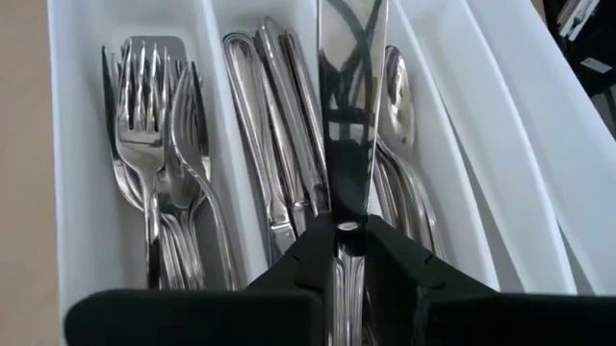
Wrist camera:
Compute the depth of the point at (472,233) in camera coordinates. [m] Round it. Reply in plain English. The depth is 0.17 m.
Find the depth of the table knife at (351,125). [m] Round it. Reply in plain English. The camera is 0.09 m from the table knife at (351,125).
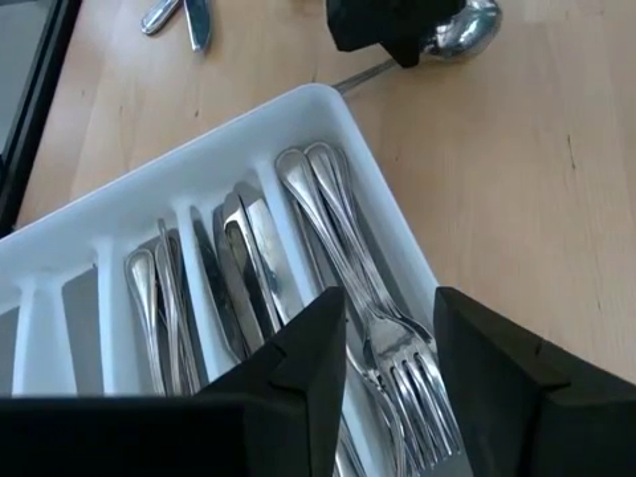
Compute the depth of the point at (452,251) in camera coordinates. [m] Round it. Reply in plain English. The depth is 0.24 m.
Find the depth of the white plastic divided tray at (274,122). [m] Round it. Reply in plain English. The camera is 0.26 m from the white plastic divided tray at (274,122).
